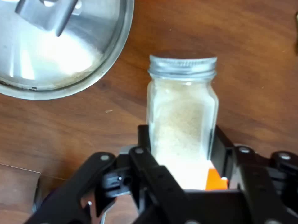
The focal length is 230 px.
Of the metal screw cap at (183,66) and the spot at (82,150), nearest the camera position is the metal screw cap at (183,66).
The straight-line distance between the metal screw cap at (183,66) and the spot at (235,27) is 132 mm.
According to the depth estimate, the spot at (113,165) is 115 mm from the camera.
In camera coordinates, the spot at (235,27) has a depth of 233 mm.
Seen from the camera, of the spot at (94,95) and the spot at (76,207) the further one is the spot at (94,95).
